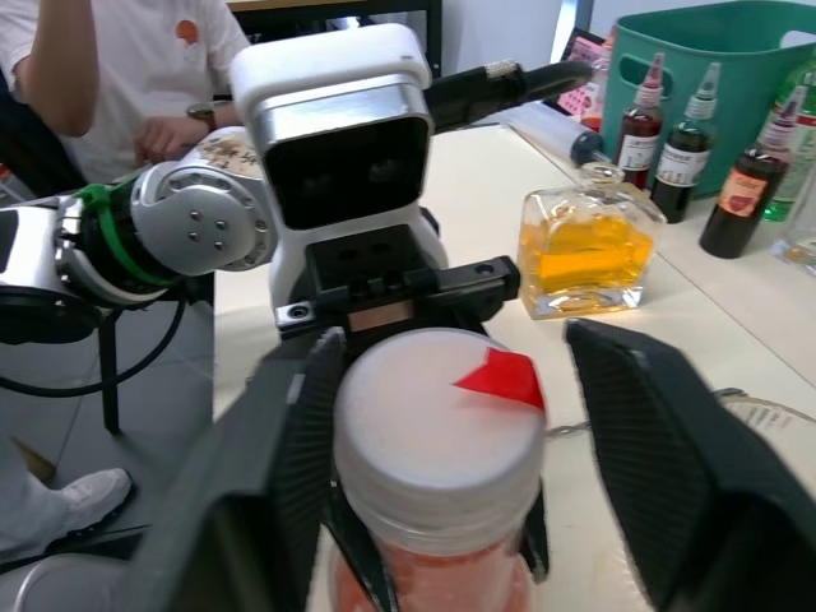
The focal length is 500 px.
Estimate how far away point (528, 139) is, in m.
0.653
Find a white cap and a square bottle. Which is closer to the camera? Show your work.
White cap: at (439, 421), depth ≈ 9.0 cm
Square bottle: at (587, 255), depth ≈ 37.1 cm
Depths: 9.0 < 37.1
Answer: white cap
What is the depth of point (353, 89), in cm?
10.6
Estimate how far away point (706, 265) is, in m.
0.446
